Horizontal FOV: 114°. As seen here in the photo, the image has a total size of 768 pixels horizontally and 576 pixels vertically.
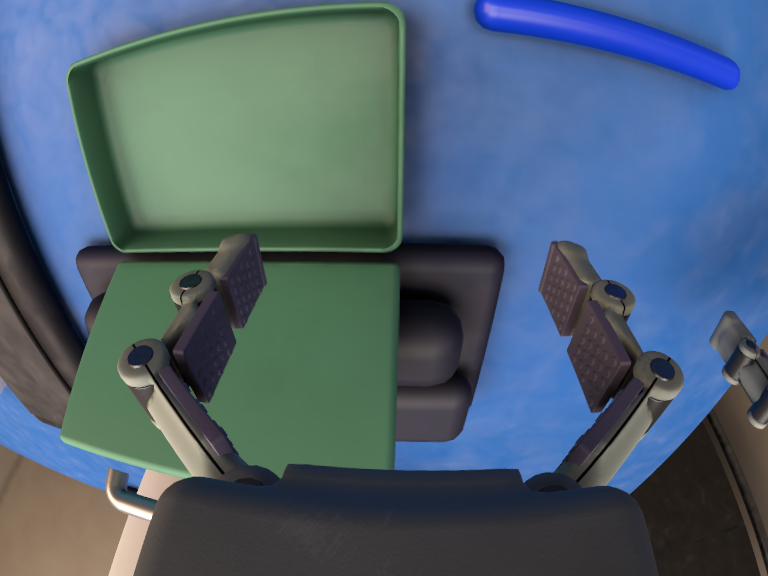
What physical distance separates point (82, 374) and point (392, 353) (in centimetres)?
17.0

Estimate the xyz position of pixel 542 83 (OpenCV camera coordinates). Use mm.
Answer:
(79, -102, 163)

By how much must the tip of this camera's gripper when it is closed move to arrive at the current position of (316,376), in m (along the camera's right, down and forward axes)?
(-0.037, 0.049, 0.025)

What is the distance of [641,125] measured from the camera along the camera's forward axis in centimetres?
16.8

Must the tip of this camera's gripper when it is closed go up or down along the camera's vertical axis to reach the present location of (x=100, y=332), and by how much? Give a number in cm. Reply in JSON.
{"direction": "down", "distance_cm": 3.5}

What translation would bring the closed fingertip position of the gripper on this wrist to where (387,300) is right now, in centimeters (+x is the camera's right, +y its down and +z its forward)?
(-0.6, 1.6, 4.6)

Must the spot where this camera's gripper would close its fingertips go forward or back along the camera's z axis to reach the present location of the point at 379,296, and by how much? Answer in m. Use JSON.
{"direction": "forward", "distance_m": 0.047}

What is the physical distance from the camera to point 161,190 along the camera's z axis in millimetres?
203

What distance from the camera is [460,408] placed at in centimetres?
23.7

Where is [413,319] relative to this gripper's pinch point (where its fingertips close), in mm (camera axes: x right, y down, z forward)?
(8, 26, 55)

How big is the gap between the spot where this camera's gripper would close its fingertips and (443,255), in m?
0.073

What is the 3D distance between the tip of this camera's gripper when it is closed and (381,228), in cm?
7.5

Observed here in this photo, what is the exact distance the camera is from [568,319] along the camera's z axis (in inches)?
4.58

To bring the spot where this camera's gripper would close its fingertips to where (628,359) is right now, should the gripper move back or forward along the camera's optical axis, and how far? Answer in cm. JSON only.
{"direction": "back", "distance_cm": 5.6}

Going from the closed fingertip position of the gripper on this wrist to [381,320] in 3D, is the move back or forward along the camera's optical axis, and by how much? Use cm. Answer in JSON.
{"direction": "forward", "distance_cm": 4.0}

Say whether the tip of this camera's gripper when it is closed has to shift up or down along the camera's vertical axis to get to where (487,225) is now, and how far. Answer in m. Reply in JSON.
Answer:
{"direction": "up", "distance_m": 0.026}

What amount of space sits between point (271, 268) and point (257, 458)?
97 millimetres

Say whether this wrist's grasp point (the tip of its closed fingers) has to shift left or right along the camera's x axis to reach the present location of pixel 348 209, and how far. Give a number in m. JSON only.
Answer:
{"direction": "left", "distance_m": 0.027}

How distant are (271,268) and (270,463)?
0.326 feet

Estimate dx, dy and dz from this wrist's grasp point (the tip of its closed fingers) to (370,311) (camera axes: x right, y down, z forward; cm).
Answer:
(-1.4, 2.1, 4.3)
